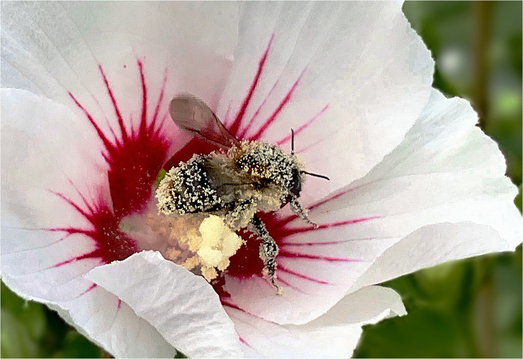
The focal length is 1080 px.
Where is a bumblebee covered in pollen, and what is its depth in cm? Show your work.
Pixel: (231, 181)
Edges: (170, 110), (279, 288)
Size in pixels = sqrt((279 - 170)^2 + (288 - 110)^2) = 209 px
Actual size ≈ 2.2 cm
Depth = focal length * actual size / size in pixels = 1080 * 2.2 / 209 = 11.4 cm
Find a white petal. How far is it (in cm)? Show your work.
Pixel: (395, 212)
Edges: (247, 310), (500, 154)
Size in pixels = sqrt((500 - 247)^2 + (310 - 154)^2) = 297 px
Actual size ≈ 3.2 cm
Depth = focal length * actual size / size in pixels = 1080 * 3.2 / 297 = 11.6 cm
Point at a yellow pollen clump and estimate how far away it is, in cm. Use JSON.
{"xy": [197, 242], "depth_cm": 11.6}
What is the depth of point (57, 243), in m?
0.105
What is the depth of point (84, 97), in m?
0.110
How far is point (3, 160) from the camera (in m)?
0.102
